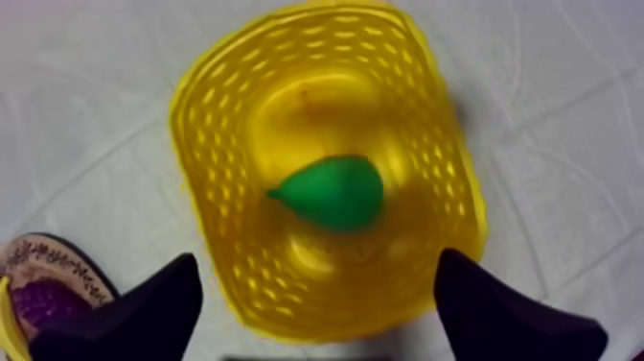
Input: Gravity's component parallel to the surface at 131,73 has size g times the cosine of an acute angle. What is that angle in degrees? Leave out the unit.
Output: 90
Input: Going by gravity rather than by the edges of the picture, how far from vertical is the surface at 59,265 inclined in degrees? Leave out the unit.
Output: 83
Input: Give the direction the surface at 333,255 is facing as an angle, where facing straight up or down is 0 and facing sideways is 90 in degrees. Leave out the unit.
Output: 1
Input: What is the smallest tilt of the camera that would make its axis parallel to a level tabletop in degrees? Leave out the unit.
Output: 84
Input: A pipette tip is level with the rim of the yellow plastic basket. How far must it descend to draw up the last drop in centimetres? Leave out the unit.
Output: 10
